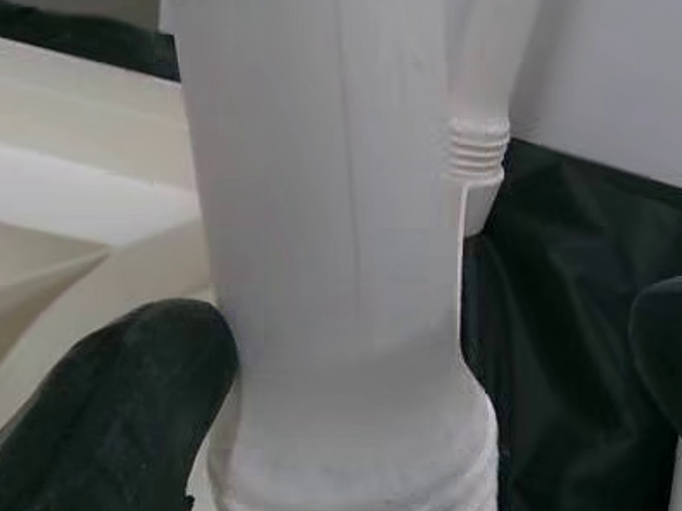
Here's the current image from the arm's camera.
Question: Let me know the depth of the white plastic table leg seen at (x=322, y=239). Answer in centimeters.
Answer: 8.7 centimeters

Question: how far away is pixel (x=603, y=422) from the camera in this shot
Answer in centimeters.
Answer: 24.8 centimeters

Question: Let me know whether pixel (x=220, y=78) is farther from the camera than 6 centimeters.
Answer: yes

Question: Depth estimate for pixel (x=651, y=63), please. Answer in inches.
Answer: 16.4 inches

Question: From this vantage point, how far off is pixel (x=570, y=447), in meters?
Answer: 0.235 meters

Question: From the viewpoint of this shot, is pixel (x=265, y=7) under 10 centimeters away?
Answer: yes

